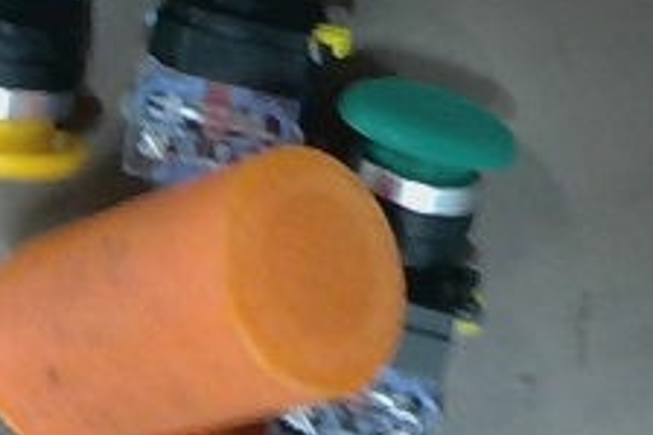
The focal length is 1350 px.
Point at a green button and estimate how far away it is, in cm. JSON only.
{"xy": [429, 135], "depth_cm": 27.3}
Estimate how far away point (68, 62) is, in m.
0.281
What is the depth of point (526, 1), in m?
0.303
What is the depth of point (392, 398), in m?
0.284
